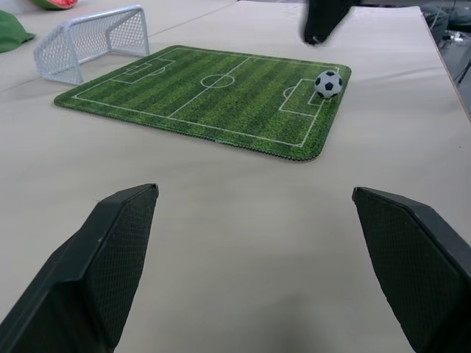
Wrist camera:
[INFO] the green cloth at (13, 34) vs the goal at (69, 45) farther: green cloth
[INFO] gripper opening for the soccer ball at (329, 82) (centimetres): 2.2
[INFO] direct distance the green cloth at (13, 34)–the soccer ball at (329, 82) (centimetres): 42.2
